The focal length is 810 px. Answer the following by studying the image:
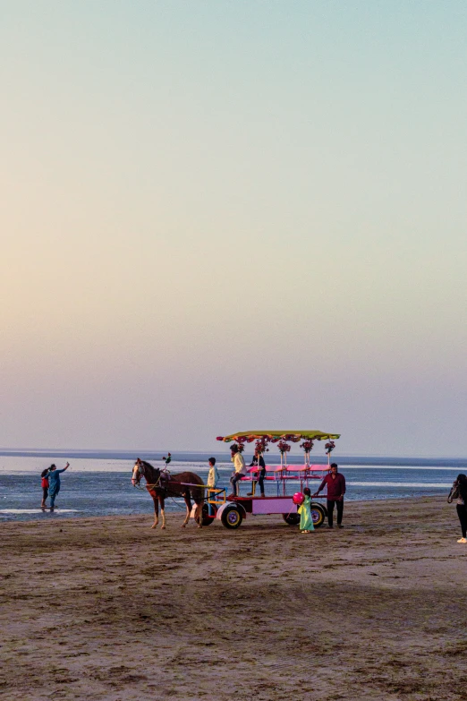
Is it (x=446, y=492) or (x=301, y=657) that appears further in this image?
(x=446, y=492)

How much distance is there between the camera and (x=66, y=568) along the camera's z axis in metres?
16.9

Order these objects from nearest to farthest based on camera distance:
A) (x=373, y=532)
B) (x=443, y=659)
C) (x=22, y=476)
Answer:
(x=443, y=659) < (x=373, y=532) < (x=22, y=476)

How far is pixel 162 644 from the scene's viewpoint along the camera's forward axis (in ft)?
33.9

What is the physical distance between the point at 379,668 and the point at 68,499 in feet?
120

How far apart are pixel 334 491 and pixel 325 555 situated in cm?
616

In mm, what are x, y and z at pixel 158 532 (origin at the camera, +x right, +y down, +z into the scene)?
(-2258, 5490, 24562)

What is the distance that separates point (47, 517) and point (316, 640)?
22130 mm

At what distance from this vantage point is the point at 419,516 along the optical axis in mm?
31672

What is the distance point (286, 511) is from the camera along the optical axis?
25531 mm

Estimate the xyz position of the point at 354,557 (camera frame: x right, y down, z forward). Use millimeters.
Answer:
(2806, 4784, 18812)

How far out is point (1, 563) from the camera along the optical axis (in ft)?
57.1

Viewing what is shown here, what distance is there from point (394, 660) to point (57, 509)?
2797 cm

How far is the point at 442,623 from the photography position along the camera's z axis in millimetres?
11711

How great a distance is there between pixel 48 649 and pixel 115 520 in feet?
63.1

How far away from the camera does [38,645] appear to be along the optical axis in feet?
33.1

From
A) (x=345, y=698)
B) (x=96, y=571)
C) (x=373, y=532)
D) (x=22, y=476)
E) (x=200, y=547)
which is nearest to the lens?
(x=345, y=698)

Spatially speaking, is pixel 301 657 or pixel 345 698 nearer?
pixel 345 698

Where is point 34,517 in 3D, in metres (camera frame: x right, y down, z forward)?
(-7.66, 6.44, 31.27)

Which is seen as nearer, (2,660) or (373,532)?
(2,660)

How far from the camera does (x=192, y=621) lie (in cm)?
1173

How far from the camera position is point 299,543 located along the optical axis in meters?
21.6

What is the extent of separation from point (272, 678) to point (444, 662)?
84.4 inches
